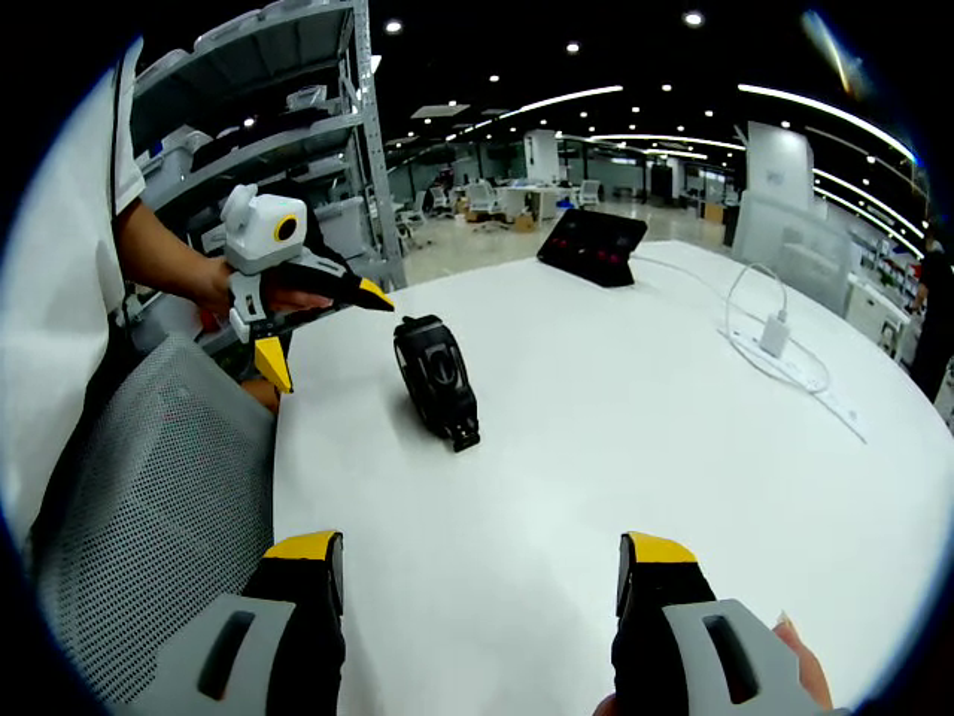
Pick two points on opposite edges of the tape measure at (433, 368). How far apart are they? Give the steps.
Real size: about 11.1 cm
Edge pixels: (416, 317), (460, 450)
Size in pixels = sqrt((460 - 416)^2 + (450 - 317)^2) = 140 px
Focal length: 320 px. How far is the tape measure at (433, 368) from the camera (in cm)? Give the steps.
Distance from the camera = focal length * real size / size in pixels = 320 * 11.1 / 140 = 25.4 cm
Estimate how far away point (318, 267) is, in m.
0.275
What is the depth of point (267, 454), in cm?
27.9
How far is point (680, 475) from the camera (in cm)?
20.2
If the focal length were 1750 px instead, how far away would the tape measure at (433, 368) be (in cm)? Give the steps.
Distance from the camera = focal length * real size / size in pixels = 1750 * 11.1 / 140 = 138.8 cm
